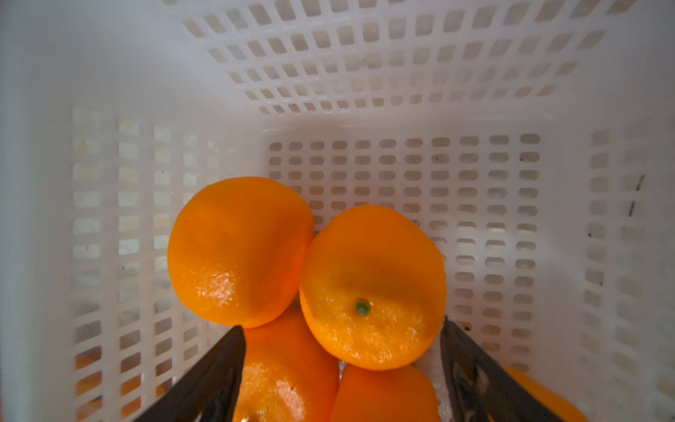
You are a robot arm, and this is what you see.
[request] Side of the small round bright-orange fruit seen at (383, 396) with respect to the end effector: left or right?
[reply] Right
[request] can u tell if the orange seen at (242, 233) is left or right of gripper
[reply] Left
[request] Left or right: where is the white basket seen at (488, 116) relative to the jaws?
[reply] Right
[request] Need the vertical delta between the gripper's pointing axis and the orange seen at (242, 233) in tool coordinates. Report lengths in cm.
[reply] Up: 3.0cm
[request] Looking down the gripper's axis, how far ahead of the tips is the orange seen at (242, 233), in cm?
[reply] About 2.8cm
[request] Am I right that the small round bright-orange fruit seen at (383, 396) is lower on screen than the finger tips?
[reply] Yes
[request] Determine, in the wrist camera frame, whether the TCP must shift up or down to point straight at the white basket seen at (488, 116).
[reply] Up
